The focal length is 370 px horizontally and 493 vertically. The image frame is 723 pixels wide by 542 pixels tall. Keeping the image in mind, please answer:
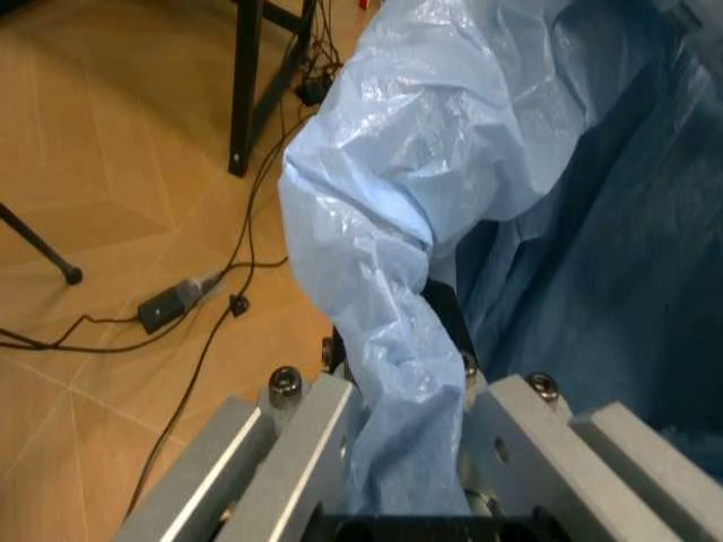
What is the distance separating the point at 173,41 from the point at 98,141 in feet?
1.797

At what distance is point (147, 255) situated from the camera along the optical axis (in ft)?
3.114

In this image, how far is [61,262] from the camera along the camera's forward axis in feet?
2.628

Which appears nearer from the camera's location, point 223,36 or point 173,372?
point 173,372

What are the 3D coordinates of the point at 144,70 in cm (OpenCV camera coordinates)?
(-78.1, -55.1, 131.1)

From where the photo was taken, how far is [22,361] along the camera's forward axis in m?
0.742

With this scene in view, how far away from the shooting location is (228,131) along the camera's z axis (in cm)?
128.5

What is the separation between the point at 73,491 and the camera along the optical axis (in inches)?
26.23

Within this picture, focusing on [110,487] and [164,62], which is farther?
[164,62]

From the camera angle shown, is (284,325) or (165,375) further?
(284,325)

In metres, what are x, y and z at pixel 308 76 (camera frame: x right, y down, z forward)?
(-0.223, -0.652, 1.607)

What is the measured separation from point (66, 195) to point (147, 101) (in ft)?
1.315

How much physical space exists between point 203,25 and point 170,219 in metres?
0.900

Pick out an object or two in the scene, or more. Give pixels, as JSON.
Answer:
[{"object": "crinkly light-blue bag", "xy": [452, 136]}]

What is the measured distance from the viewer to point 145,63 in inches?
52.43

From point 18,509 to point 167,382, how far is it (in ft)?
0.899

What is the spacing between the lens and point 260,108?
4.247ft

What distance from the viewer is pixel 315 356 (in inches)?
37.39
